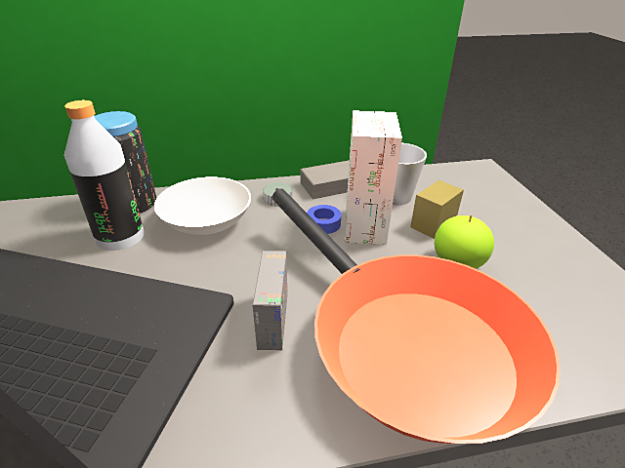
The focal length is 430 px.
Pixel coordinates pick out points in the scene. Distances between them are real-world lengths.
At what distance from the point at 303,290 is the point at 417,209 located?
0.219 meters

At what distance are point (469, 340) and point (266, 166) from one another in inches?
27.39

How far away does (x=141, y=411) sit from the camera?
39.6 centimetres

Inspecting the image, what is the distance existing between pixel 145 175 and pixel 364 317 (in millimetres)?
402

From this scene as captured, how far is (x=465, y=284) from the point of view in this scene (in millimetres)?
519

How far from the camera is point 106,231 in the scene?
0.587m

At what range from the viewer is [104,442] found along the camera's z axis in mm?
373

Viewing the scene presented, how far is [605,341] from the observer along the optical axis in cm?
48.5

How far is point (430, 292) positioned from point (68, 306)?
434mm

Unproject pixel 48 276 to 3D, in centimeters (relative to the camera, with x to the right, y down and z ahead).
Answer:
(-33.5, 5.4, 54.4)

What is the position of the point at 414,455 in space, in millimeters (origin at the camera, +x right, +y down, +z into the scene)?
(91, 198, 382)

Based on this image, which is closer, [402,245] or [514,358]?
[514,358]

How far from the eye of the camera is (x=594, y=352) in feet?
1.550

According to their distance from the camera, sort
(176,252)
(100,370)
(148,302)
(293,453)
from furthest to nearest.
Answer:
(176,252) > (148,302) > (100,370) > (293,453)

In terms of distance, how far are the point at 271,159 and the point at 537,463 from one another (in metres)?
0.989

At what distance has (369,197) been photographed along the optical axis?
1.902ft

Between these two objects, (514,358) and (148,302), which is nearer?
(514,358)

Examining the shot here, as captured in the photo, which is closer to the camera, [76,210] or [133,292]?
[133,292]

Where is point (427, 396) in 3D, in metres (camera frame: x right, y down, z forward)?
(0.113, 0.160, 0.422)

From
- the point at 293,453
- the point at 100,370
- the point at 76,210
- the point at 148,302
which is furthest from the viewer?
the point at 76,210

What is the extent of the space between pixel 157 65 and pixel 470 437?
84.4 centimetres

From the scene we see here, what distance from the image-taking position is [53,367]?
433 millimetres

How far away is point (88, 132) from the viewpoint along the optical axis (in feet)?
1.714
